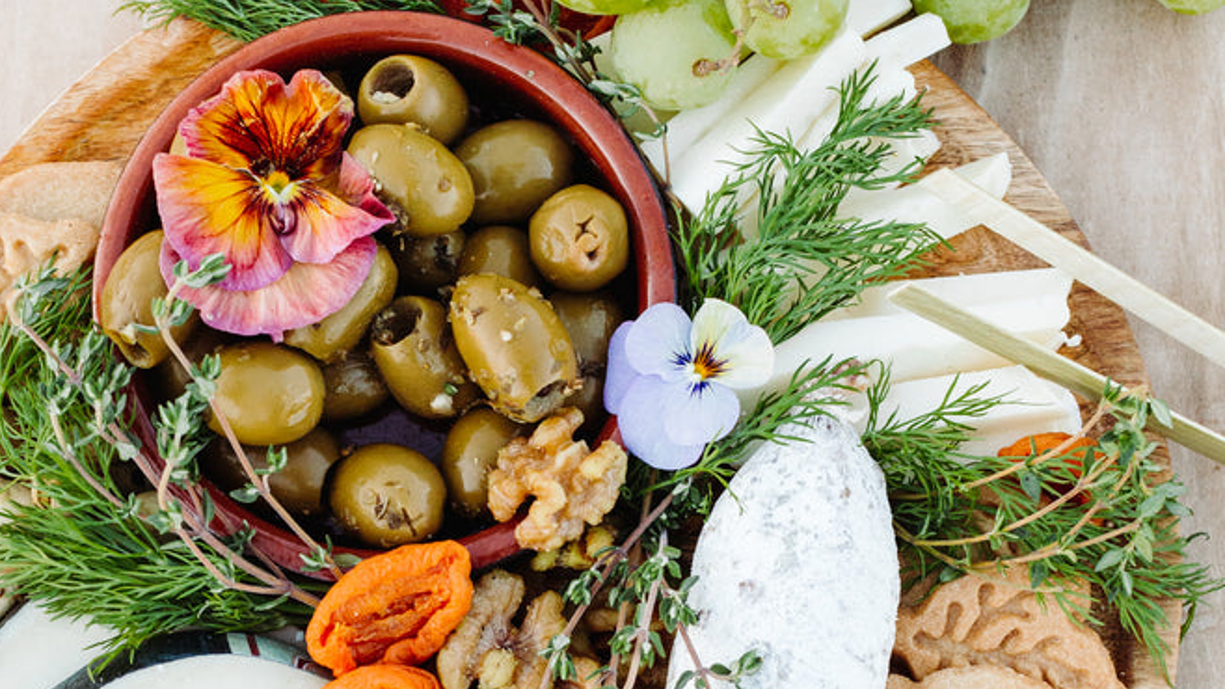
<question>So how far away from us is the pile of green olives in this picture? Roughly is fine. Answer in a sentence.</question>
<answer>From where the picture was taken, the pile of green olives is about 435 millimetres away.</answer>
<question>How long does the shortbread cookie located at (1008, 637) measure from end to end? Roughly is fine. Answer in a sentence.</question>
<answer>In the real world, the longest dimension of the shortbread cookie located at (1008, 637) is about 51 millimetres.</answer>
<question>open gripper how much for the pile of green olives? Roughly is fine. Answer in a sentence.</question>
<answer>The real-world width of the pile of green olives is close to 102 millimetres.</answer>
